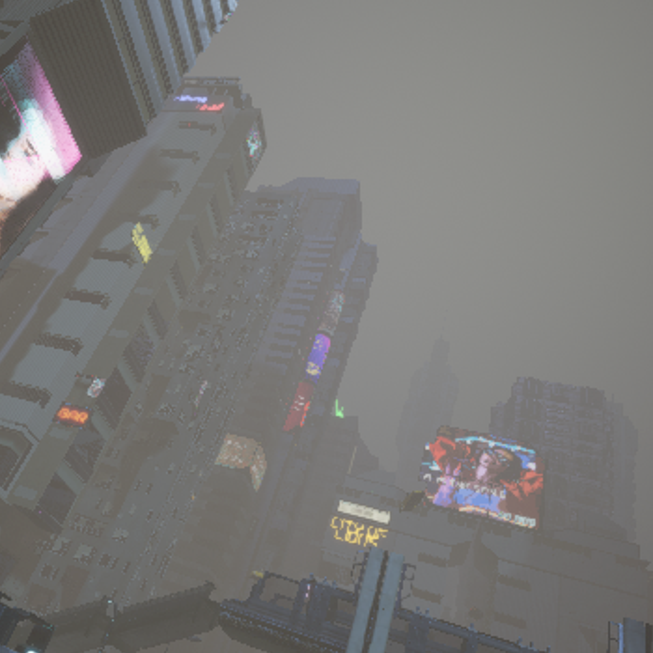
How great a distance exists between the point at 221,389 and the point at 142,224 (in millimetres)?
24024

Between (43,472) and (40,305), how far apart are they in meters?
18.2

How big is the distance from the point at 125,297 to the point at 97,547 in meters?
27.7

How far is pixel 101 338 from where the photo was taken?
190 feet

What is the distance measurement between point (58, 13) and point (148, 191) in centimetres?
3575

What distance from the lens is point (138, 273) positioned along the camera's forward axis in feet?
207

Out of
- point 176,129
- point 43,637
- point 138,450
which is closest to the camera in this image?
point 43,637

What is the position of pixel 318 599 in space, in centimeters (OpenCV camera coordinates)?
(-81, 1731, 3733)

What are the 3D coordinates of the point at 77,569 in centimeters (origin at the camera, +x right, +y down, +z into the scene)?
(-2789, 2710, 6168)

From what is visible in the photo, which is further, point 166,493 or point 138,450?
point 138,450

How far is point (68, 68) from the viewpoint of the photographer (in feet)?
115

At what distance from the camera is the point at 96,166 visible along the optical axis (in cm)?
4483

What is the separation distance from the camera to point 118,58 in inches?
1427

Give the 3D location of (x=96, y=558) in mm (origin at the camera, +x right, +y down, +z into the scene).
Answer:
(-25289, 25304, 60725)

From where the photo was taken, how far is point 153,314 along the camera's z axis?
62.1m

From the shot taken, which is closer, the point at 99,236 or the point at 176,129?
the point at 99,236

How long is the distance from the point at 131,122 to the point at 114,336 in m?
25.3

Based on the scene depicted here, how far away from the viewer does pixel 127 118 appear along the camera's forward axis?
3903cm

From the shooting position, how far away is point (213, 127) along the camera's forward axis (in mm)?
76659

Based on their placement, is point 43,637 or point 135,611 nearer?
point 43,637

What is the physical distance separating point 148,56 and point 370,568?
3632 centimetres

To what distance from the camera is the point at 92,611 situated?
124 ft

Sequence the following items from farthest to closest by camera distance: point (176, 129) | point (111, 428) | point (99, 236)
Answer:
1. point (176, 129)
2. point (99, 236)
3. point (111, 428)
